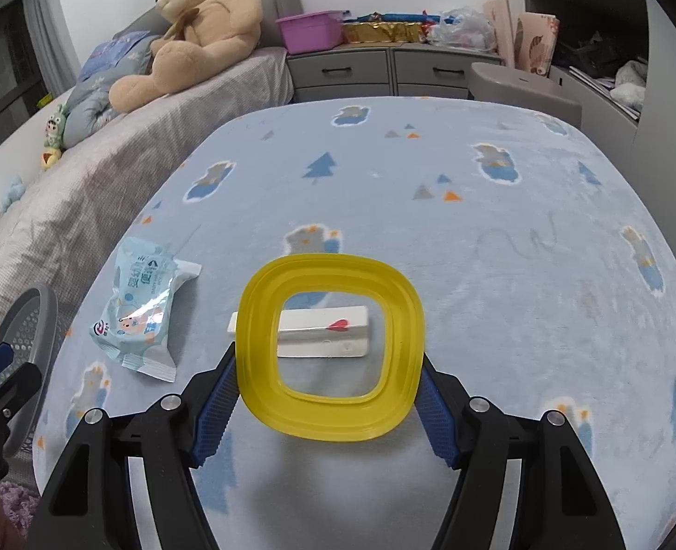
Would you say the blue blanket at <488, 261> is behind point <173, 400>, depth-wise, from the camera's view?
yes
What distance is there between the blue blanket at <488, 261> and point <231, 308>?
It's about 19.2 cm.
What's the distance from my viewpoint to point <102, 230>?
About 45.3 cm from the camera.
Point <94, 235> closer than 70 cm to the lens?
yes
